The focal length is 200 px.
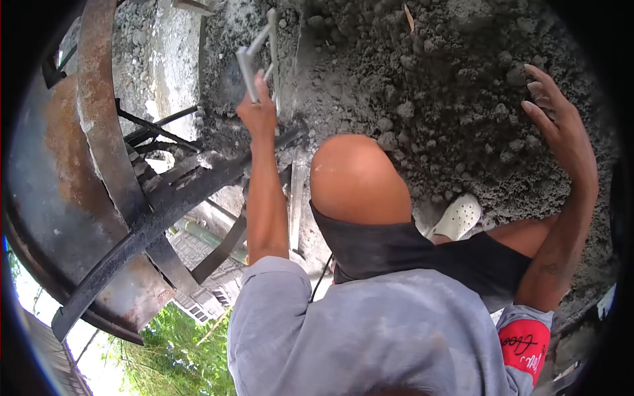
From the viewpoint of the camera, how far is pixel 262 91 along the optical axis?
0.978ft

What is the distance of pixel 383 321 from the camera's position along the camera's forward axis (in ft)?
0.626

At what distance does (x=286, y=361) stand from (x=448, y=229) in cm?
53.7

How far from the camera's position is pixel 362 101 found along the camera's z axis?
1.646 ft

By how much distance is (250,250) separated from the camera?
0.356m

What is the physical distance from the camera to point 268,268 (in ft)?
0.902

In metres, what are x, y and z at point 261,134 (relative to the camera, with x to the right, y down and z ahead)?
(-0.101, -0.139, 0.349)

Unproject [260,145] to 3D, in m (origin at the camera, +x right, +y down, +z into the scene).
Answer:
(-0.104, -0.121, 0.361)

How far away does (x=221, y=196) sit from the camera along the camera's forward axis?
1.151 m

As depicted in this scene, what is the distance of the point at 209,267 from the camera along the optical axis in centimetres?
55.4

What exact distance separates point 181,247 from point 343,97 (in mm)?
1718

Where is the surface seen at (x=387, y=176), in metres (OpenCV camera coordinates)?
(0.073, -0.034, 0.197)

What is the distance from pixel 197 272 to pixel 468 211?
32.43 inches

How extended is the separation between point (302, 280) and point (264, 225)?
130 mm

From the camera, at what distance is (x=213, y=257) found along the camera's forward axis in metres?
0.578

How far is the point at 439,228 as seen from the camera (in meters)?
0.521

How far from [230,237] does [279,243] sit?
1.135 ft

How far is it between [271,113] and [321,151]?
0.553 feet
